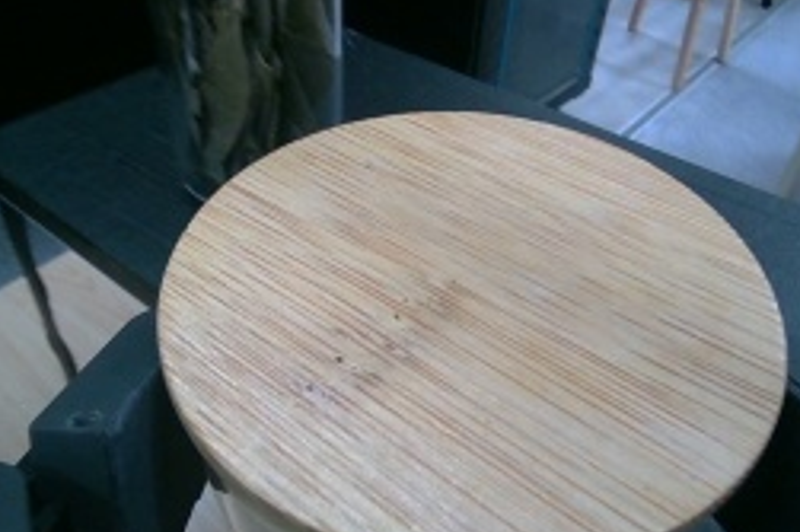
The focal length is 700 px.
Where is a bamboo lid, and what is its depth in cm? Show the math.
Pixel: (473, 332)
Opposite edges: (164, 347), (782, 347)
Apparent size = 782 − 164 = 618 px
Actual size ≈ 6.5 cm
Distance from the camera = focal length × actual size ÷ apparent size = 700 × 6.5 ÷ 618 = 7.4 cm
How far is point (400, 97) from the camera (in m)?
0.330
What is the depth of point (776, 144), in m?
1.883
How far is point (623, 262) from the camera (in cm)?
8.1
